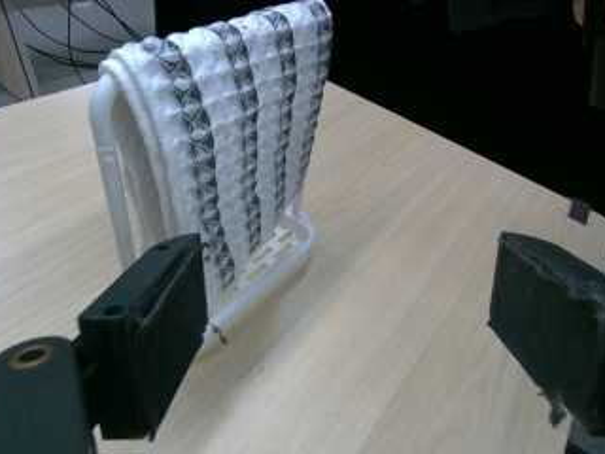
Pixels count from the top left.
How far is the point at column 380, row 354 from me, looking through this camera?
The point at column 380, row 354 sits about 11.7 in away.

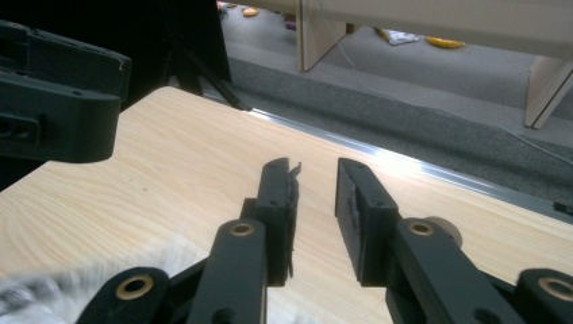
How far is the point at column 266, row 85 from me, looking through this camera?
The point at column 266, row 85 sits about 65.7 in away.

